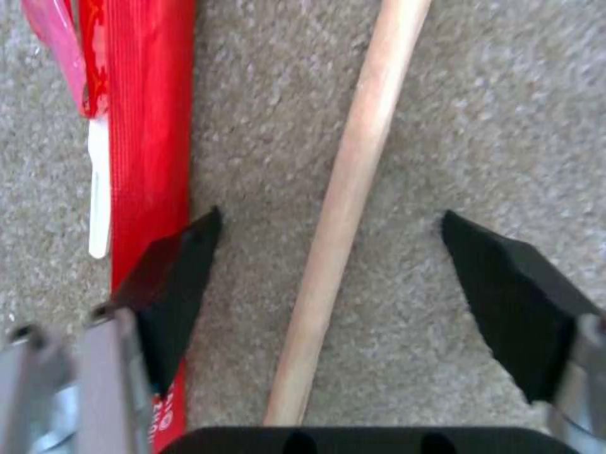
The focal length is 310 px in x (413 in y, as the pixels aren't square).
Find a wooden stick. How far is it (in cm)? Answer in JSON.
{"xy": [401, 19], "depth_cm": 10.7}
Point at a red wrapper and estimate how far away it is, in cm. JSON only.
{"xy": [150, 33], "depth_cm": 10.4}
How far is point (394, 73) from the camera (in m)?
0.111
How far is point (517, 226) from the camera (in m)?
0.125
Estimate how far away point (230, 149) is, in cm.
12.9
